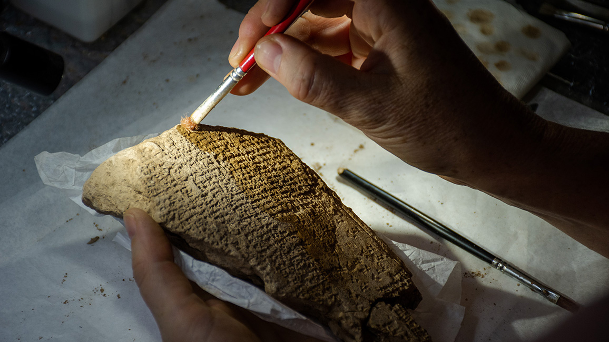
Operator: length the metal ferrule on brush at pixel (526, 280) please
[A] 0.023 m [B] 0.013 m [C] 0.040 m
Robot: C
Operator: how wide would u say the metal ferrule on brush at pixel (526, 280) is
Robot: 0.005 m
Operator: How far away does the paintbrush at pixel (459, 240) sit from the point where this was shot?
[A] 0.285 m [B] 0.166 m
Robot: A
Operator: please estimate depth for the metal ferrule on brush at pixel (526, 280)
[A] 0.577 m [B] 0.272 m
Robot: B
